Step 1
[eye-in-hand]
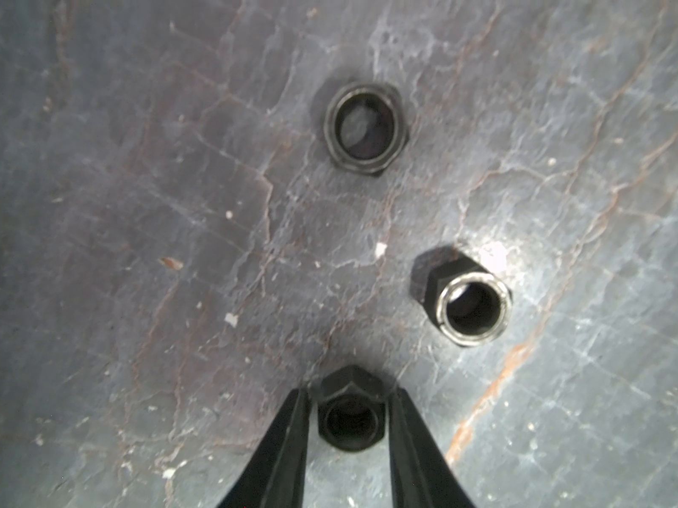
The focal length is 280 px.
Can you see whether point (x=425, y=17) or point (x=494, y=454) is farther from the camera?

Point (x=494, y=454), by depth.

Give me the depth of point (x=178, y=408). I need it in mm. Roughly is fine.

Its depth is about 103 mm.

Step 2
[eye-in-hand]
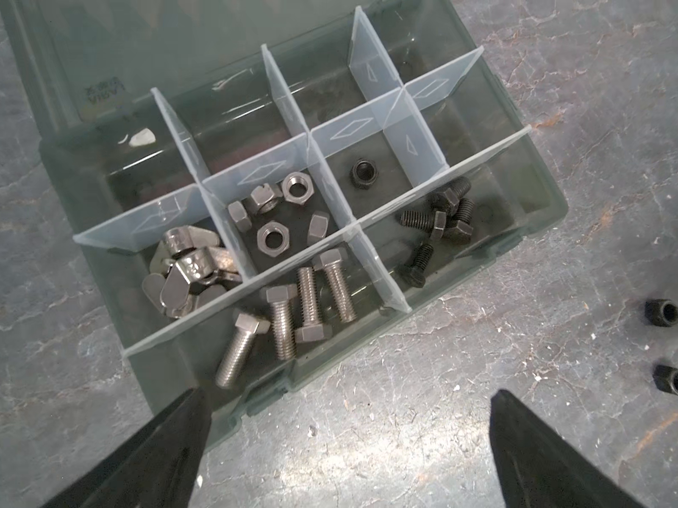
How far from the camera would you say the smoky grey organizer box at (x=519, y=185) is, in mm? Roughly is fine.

Close to 228 mm.

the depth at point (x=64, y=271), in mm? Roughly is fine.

211 mm or so.

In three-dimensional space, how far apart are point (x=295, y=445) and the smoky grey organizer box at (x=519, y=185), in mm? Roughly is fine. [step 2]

Somewhere around 257 mm.

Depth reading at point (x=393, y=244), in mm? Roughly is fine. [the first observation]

It's about 86 mm away.

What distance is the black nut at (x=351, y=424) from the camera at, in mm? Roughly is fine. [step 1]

That's 91 mm.

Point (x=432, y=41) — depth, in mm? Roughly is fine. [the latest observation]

It's 234 mm away.

